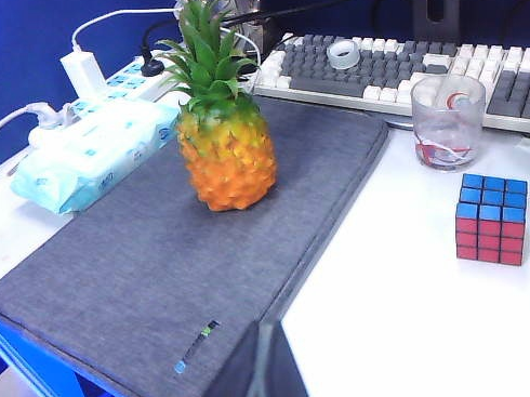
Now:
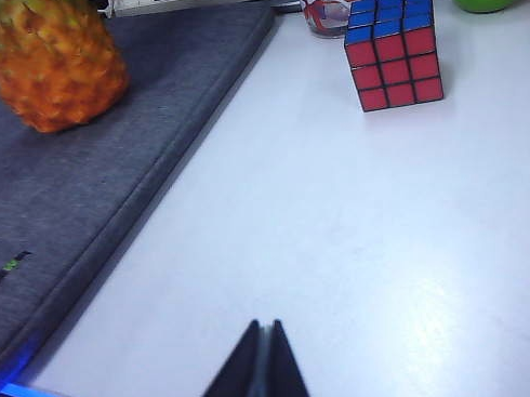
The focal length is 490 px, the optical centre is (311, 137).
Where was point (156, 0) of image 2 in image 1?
[291, 88]
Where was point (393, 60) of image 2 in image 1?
[489, 235]
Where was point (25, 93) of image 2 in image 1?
[212, 187]
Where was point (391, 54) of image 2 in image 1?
[489, 231]
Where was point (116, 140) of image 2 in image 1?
[267, 232]
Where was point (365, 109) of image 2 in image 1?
[458, 257]
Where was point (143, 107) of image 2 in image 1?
[286, 205]
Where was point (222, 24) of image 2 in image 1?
[347, 134]
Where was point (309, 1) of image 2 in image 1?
[424, 143]
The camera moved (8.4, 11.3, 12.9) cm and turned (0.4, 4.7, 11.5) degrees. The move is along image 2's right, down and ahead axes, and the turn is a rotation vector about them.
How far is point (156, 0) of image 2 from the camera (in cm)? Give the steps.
In image 1: (291, 88)
Lens distortion: small
With the camera's turn undone = (291, 88) rotated by (-0.4, -4.7, -11.5) degrees = (242, 100)
Disparity in y = 100 − 0 = 100 px
Pixels from centre = 100 − 137 = -37 px
Depth = (focal length × move down − pixels from centre × move ahead) ÷ disparity = (490 × 11.3 − (-37) × 12.9) ÷ 100 = (5537 − (-477.3)) ÷ 100 = 6014.3 ÷ 100 = 60.1 cm
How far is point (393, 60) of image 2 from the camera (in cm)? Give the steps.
In image 1: (489, 235)
Lens distortion: small
With the camera's turn undone = (489, 235) rotated by (-0.4, -4.7, -11.5) degrees = (461, 203)
Disparity in y = 203 − 60 = 143 px
Pixels from centre = 203 − 137 = 66 px
Depth = (focal length × move down − pixels from centre × move ahead) ÷ disparity = (490 × 11.3 − 66 × 12.9) ÷ 143 = (5537 − 851.4) ÷ 143 = 4685.6 ÷ 143 = 32.8 cm
